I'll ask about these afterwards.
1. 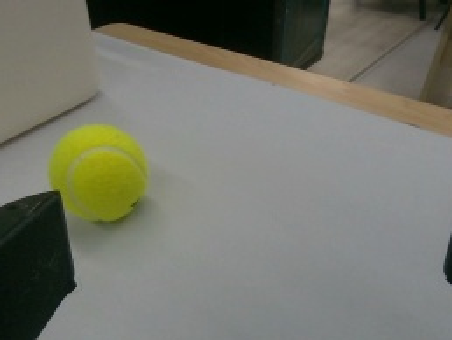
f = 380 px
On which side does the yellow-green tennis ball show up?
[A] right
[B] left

B

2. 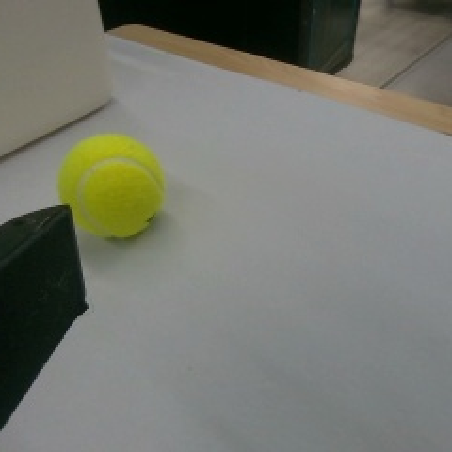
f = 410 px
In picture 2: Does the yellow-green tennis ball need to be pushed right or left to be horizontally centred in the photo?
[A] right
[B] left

A

